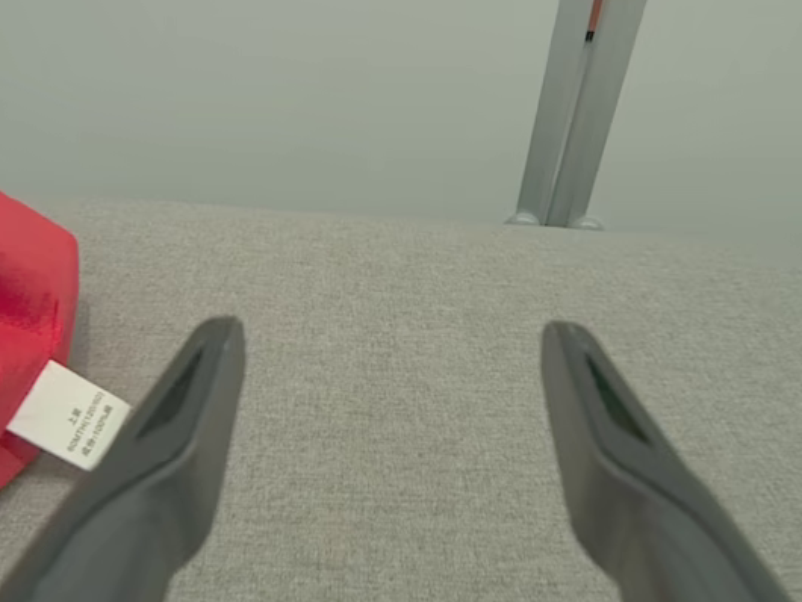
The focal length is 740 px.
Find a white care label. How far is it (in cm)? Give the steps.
Position in the image: (70, 416)
Opposite edges: (50, 451), (89, 383)
Size in pixels = √((89 − 50)² + (451 − 383)²) = 78 px
Actual size ≈ 2.5 cm
Distance = focal length × actual size ÷ size in pixels = 740 × 2.5 ÷ 78 = 23.7 cm
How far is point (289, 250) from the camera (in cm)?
39.3
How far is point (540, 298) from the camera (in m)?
0.37
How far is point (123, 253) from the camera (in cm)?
37.7
